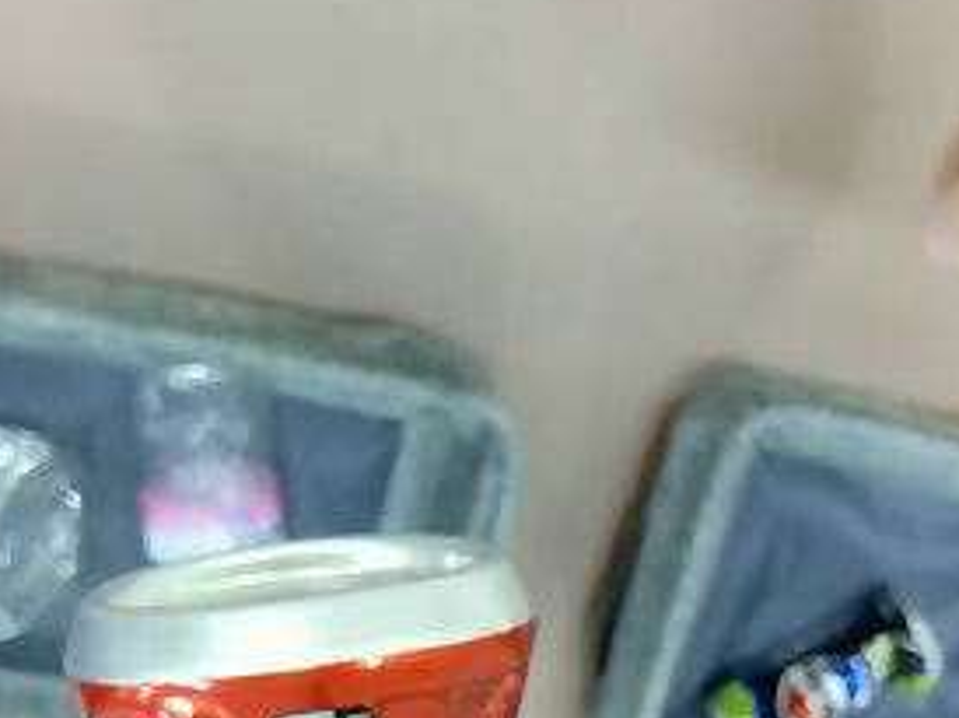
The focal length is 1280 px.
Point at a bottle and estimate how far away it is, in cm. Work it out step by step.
Location: (208, 418)
Opposite edges: (144, 468), (269, 450)
Apparent size = sqrt((269 - 144)^2 + (468 - 450)^2) = 126 px
Physical size ≈ 5.2 cm
Depth = focal length * physical size / apparent size = 1280 * 5.2 / 126 = 52.8 cm
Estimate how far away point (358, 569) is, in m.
0.119
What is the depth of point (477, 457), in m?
0.523
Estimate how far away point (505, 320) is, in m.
0.552
